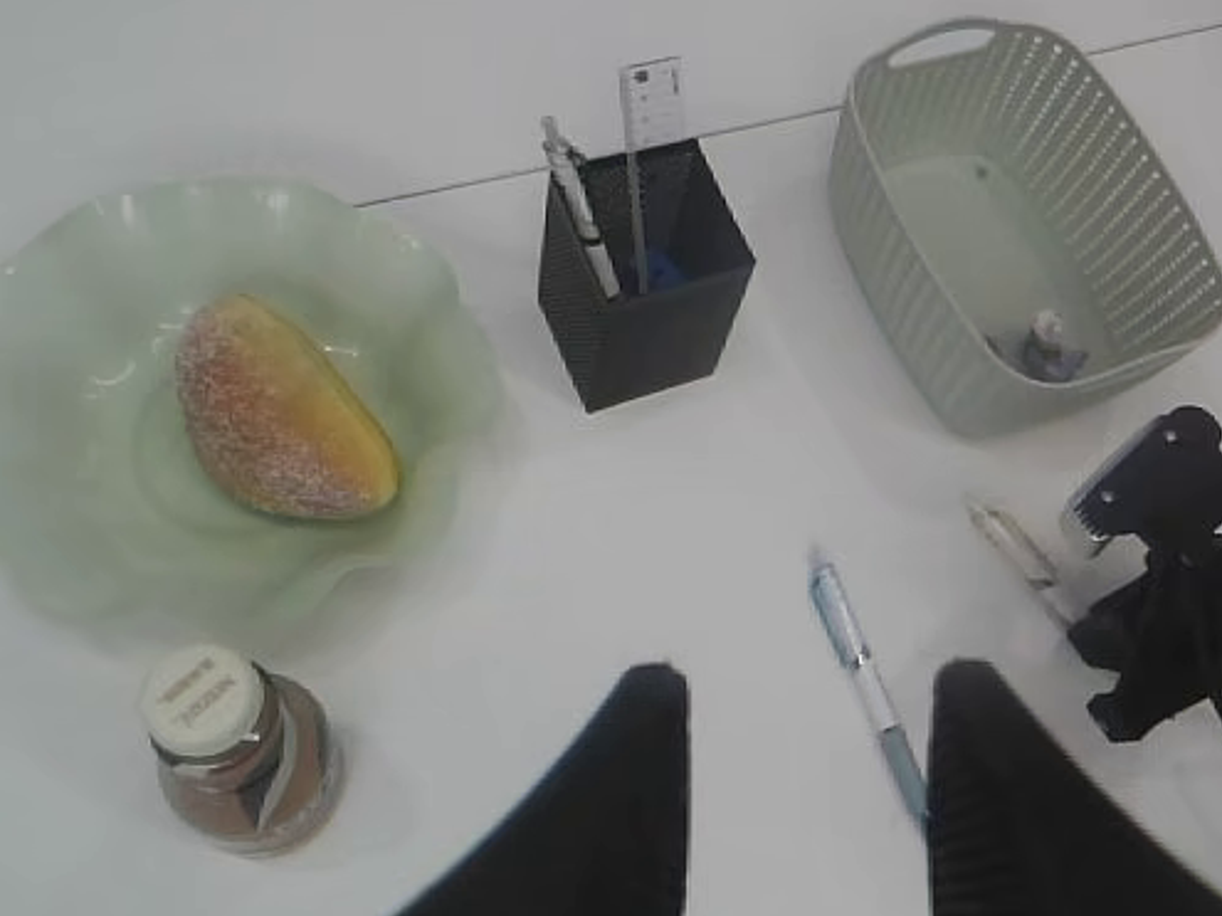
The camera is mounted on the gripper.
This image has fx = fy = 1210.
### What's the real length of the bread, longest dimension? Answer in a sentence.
The physical length of the bread comes to roughly 10.9 centimetres.

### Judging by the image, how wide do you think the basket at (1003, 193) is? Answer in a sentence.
The real-world width of the basket at (1003, 193) is close to 17.7 centimetres.

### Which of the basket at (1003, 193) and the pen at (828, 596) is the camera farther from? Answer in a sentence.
Of the pair the basket at (1003, 193) and the pen at (828, 596), the one farther out is the basket.

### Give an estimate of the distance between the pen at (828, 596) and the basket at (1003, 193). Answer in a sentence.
The pen at (828, 596) and the basket at (1003, 193) are 29.4 centimetres apart.

